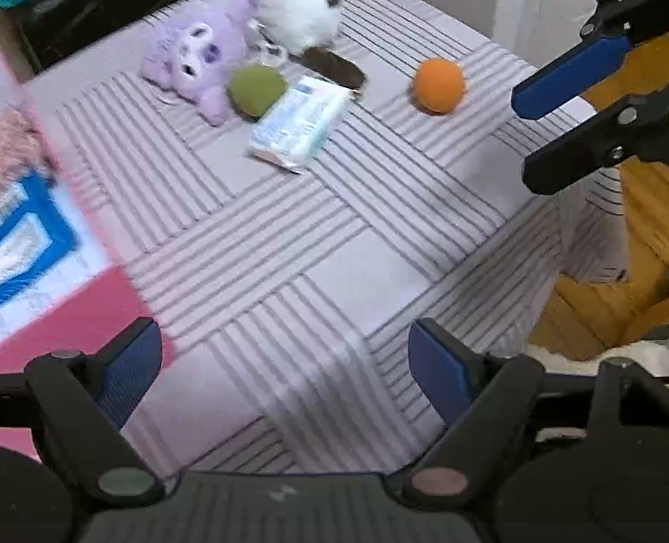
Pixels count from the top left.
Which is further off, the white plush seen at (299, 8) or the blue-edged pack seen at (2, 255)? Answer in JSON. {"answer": "white plush"}
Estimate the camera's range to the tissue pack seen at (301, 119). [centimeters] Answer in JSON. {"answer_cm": 36.9}
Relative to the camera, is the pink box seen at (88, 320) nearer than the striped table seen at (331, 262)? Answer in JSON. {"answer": true}
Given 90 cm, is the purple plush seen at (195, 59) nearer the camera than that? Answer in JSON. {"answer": true}
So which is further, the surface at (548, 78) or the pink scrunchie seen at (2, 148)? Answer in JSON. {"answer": "pink scrunchie seen at (2, 148)"}
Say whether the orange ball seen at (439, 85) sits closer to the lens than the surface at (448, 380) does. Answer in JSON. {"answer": false}
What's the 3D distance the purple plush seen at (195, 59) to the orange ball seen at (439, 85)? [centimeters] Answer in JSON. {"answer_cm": 19.0}
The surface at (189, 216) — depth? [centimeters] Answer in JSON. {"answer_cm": 35.7}
